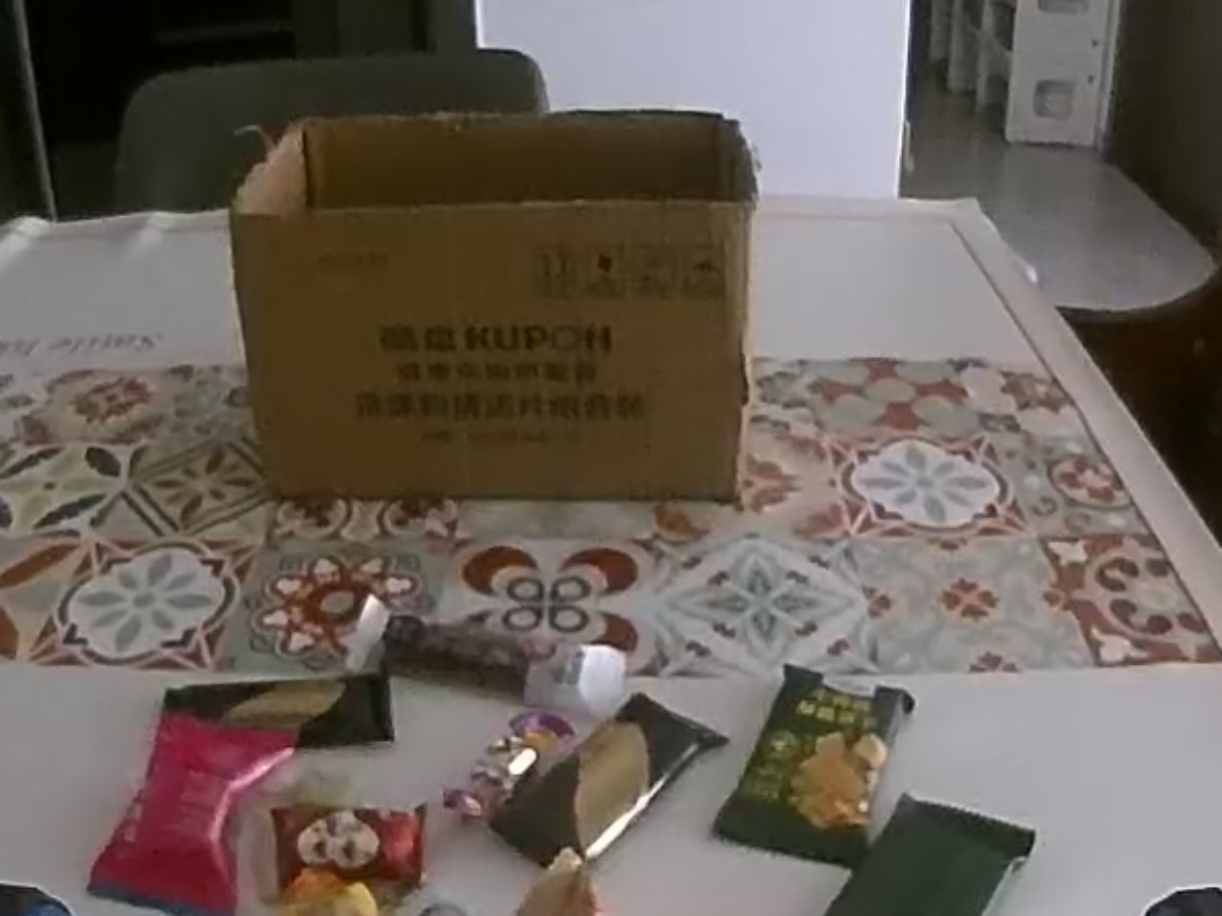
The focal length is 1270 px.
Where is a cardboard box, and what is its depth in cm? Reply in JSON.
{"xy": [479, 304], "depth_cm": 53.6}
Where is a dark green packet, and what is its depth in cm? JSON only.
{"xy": [935, 869], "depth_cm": 38.8}
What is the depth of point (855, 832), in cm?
40.8
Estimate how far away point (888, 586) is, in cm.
53.7
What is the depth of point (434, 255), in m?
0.522
